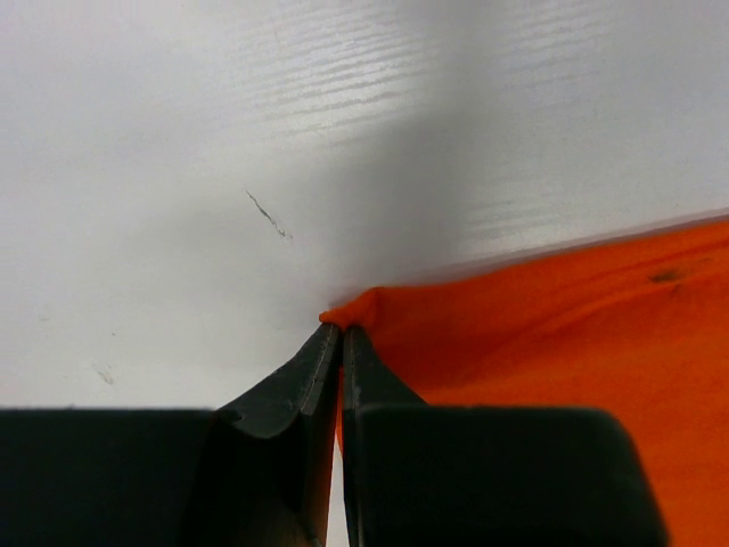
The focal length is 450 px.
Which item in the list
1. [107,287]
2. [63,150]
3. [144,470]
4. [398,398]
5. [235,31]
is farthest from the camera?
[107,287]

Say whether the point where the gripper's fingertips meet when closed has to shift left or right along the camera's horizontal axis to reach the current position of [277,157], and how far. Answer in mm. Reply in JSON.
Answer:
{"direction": "left", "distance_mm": 19}

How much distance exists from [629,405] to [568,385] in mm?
23

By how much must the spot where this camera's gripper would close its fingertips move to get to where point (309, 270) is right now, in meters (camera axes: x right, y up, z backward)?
(-0.011, 0.020, 0.004)

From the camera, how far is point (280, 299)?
15.2 cm

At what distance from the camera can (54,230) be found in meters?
0.154

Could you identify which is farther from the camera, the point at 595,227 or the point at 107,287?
the point at 107,287

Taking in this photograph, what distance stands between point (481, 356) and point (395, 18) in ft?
0.339

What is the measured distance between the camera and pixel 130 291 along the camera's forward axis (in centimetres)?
16.0

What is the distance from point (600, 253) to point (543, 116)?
4.2 cm

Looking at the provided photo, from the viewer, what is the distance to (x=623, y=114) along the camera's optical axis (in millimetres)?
110

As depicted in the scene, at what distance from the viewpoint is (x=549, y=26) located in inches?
4.11

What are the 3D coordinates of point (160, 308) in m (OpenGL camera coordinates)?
(-0.073, -0.010, -0.162)

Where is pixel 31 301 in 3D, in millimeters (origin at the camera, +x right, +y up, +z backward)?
(-127, -8, -170)

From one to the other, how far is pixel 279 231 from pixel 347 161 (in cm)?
3.2

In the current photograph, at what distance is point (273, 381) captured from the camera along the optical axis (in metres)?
0.094

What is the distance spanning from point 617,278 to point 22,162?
0.191 metres

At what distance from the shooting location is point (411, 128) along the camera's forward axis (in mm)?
120

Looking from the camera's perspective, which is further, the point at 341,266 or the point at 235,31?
the point at 341,266

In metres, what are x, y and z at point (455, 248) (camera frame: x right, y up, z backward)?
(0.028, 0.009, -0.134)

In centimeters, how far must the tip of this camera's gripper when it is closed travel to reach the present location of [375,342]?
1.1

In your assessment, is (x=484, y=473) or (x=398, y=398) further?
(x=398, y=398)

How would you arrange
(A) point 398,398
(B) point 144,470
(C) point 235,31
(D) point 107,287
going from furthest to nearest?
(D) point 107,287, (C) point 235,31, (A) point 398,398, (B) point 144,470

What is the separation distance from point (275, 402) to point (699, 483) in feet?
0.576

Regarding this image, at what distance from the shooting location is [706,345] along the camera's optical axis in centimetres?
13.8

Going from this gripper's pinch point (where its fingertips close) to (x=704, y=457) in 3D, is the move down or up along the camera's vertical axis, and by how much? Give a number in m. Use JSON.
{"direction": "down", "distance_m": 0.048}

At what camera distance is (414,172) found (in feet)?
0.412
